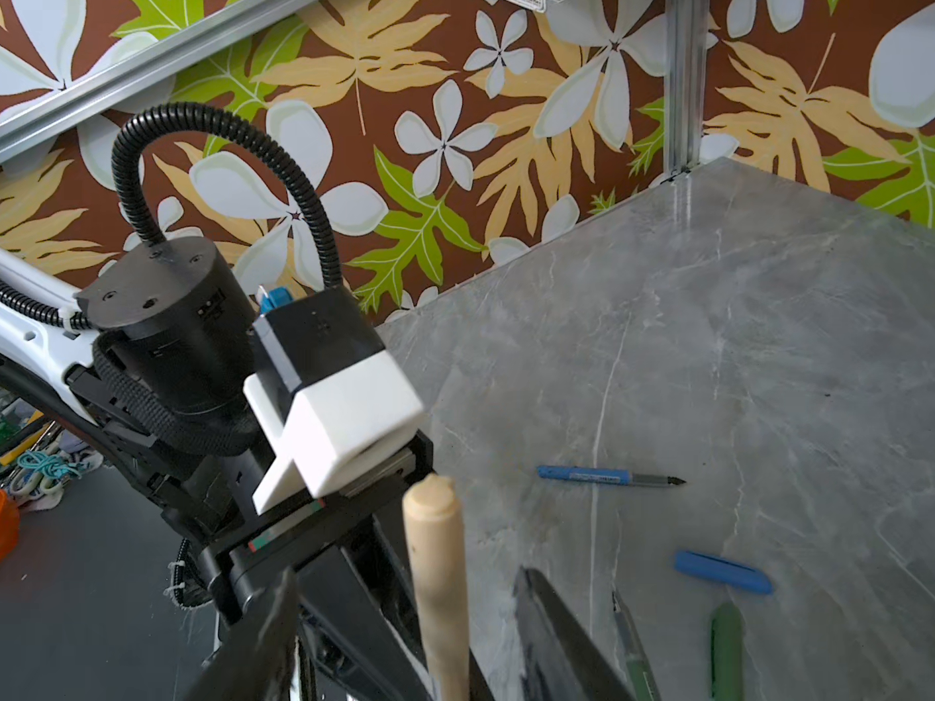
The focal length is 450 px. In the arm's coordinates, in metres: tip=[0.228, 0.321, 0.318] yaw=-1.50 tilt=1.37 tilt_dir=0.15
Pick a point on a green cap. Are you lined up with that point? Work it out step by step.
Green cap: pixel (726, 657)
Going straight down, the gripper lands at: (450, 665)
Offset right in the image ≈ 0.123 m
Offset up in the image ≈ 0.061 m
Image right, in the arm's axes = (cos(yaw), sin(yaw)) = (cos(-1.50), sin(-1.50)) = (0.071, -0.997)
Image up, in the arm's axes = (-sin(yaw), cos(yaw)) = (0.997, 0.071)
Move = offset right × image right + offset up × image up = 0.123 × (0.071, -0.997) + 0.061 × (0.997, 0.071) = (0.070, -0.118) m
Goal = tip + move = (0.228, 0.321) + (0.070, -0.118) = (0.298, 0.203) m
Distance to move = √(0.070² + (-0.118)²) = 0.137 m
Lined up (within 0.02 m)? 0.137 ≥ 0.02, so no
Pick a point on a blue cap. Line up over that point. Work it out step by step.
Blue cap: pixel (722, 570)
Going straight down, the gripper lands at: (450, 665)
Offset right in the image ≈ 0.146 m
Offset up in the image ≈ 0.110 m
Image right, in the arm's axes = (cos(yaw), sin(yaw)) = (cos(-1.50), sin(-1.50)) = (0.071, -0.997)
Image up, in the arm's axes = (-sin(yaw), cos(yaw)) = (0.997, 0.071)
Move = offset right × image right + offset up × image up = 0.146 × (0.071, -0.997) + 0.110 × (0.997, 0.071) = (0.120, -0.138) m
Goal = tip + move = (0.228, 0.321) + (0.120, -0.138) = (0.348, 0.183) m
Distance to move = √(0.120² + (-0.138)²) = 0.183 m
Lined up to begin with (within 0.02 m)? 0.183 ≥ 0.02, so no
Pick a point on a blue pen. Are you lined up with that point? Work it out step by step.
Blue pen: pixel (609, 477)
Going straight down, the gripper lands at: (450, 665)
Offset right in the image ≈ 0.097 m
Offset up in the image ≈ 0.198 m
Image right, in the arm's axes = (cos(yaw), sin(yaw)) = (cos(-1.50), sin(-1.50)) = (0.071, -0.997)
Image up, in the arm's axes = (-sin(yaw), cos(yaw)) = (0.997, 0.071)
Move = offset right × image right + offset up × image up = 0.097 × (0.071, -0.997) + 0.198 × (0.997, 0.071) = (0.204, -0.083) m
Goal = tip + move = (0.228, 0.321) + (0.204, -0.083) = (0.432, 0.238) m
Distance to move = √(0.204² + (-0.083)²) = 0.220 m
Lined up (within 0.02 m)? 0.220 ≥ 0.02, so no
